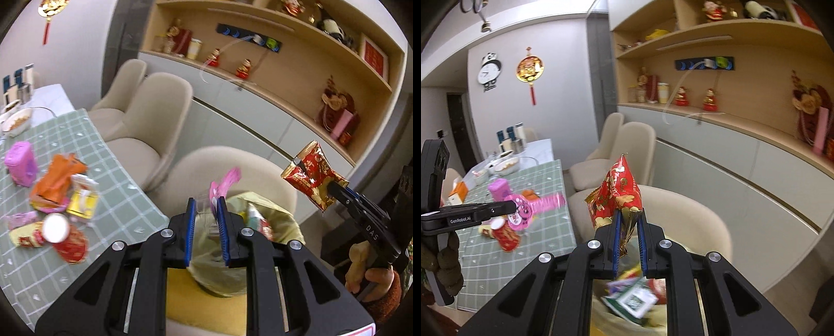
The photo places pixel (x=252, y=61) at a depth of 0.85 m.
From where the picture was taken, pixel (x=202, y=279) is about 0.28 m away.
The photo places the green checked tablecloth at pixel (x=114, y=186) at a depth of 0.32 m.
